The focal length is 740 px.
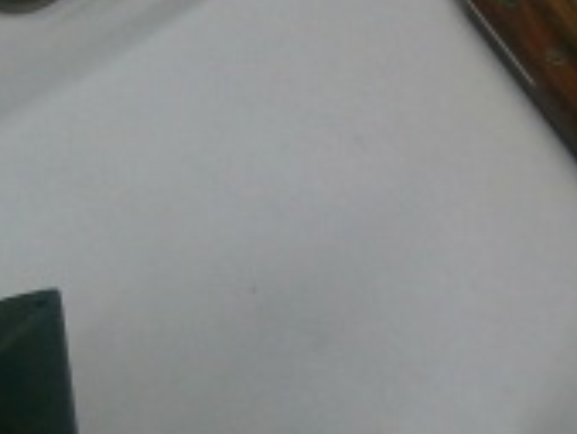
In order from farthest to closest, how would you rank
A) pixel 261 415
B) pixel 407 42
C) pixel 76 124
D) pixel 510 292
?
pixel 407 42, pixel 76 124, pixel 510 292, pixel 261 415

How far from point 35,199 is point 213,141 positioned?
0.043m

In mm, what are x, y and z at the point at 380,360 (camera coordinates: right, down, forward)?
(19, 29, 147)

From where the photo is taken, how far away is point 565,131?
18.6 centimetres

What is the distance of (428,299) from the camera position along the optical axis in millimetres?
158

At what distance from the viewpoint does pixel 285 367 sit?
145 mm

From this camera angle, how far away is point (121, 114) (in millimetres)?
190

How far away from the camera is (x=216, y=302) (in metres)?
0.155

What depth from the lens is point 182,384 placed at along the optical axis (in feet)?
0.467

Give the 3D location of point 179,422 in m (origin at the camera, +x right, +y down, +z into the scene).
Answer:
(-0.020, 0.038, 0.137)

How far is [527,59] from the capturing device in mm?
199

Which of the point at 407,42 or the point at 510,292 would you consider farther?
the point at 407,42

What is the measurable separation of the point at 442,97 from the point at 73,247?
0.104 m

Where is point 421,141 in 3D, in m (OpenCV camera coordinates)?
(0.035, -0.019, 0.190)

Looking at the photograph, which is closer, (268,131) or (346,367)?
(346,367)

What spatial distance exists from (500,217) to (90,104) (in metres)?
0.105

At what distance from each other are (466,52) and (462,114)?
0.087 ft

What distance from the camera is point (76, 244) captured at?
0.535 ft

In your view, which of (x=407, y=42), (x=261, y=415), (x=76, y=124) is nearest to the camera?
(x=261, y=415)

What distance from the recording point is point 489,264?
16.5 centimetres

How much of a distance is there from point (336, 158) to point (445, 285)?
0.044 metres

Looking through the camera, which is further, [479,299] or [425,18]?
[425,18]

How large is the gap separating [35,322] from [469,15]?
0.182 meters
